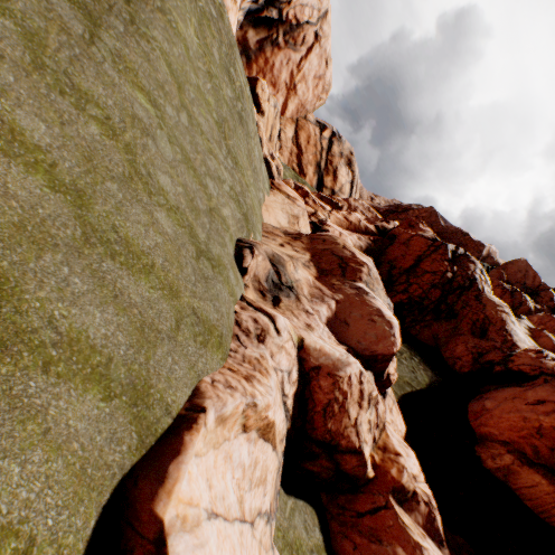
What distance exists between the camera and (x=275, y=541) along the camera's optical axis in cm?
1150

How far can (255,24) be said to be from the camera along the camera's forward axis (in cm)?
4508

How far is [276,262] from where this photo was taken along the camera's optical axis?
711 inches

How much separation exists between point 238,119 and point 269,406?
18945mm

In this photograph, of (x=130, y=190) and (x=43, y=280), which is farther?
(x=130, y=190)

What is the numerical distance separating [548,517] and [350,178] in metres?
56.4

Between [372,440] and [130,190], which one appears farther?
[372,440]

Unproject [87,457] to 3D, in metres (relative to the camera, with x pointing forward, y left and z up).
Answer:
(6.06, 3.20, -3.05)

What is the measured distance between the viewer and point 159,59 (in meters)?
14.2

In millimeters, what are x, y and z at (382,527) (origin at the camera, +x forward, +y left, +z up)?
(14403, -4388, -10468)

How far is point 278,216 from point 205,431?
21.4m

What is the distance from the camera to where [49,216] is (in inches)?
289

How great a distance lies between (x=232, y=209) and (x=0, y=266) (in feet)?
38.1

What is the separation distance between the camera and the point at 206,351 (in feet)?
33.3

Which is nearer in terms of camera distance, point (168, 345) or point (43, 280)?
point (43, 280)

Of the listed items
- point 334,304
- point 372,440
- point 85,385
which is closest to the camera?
point 85,385

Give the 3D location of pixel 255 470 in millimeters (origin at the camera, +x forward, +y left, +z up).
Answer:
(9986, 609, -5497)

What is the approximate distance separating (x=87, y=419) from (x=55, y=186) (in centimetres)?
483

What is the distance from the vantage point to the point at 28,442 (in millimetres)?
5251

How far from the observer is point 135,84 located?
12.2 metres

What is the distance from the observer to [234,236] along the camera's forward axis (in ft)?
53.8

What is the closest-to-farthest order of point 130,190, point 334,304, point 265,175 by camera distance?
point 130,190 → point 334,304 → point 265,175

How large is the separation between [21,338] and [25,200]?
109 inches
